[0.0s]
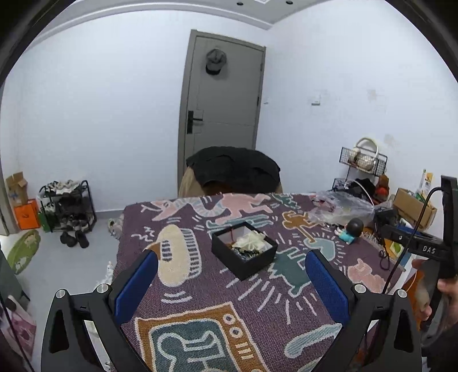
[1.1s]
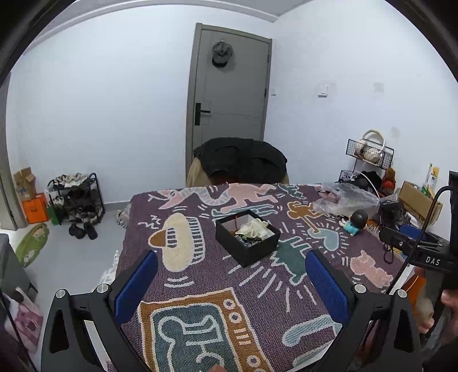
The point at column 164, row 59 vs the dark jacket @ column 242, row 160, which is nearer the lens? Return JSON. {"value": "dark jacket @ column 242, row 160"}
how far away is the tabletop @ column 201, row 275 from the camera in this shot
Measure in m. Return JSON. {"value_m": 0.332}
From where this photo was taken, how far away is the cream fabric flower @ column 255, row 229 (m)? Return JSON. {"value_m": 0.397}
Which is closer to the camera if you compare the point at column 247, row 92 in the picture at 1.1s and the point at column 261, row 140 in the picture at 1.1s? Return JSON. {"value": "point at column 247, row 92 in the picture at 1.1s"}
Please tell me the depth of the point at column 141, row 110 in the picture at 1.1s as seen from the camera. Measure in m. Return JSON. {"value_m": 1.385}
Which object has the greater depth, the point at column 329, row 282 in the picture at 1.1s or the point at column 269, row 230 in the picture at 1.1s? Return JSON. {"value": "point at column 269, row 230 in the picture at 1.1s"}
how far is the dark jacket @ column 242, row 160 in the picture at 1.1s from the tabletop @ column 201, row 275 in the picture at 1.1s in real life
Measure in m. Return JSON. {"value_m": 0.652}
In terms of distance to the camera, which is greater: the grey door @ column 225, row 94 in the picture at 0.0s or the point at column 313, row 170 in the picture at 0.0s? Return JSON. {"value": "grey door @ column 225, row 94 in the picture at 0.0s"}
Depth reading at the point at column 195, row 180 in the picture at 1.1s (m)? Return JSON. {"value_m": 0.815}
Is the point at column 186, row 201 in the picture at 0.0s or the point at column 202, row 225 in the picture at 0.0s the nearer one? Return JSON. {"value": "point at column 202, row 225 in the picture at 0.0s"}
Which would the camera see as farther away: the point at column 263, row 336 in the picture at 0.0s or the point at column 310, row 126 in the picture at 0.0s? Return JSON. {"value": "point at column 310, row 126 in the picture at 0.0s"}
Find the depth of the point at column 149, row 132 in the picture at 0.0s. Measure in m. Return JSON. {"value_m": 1.500}
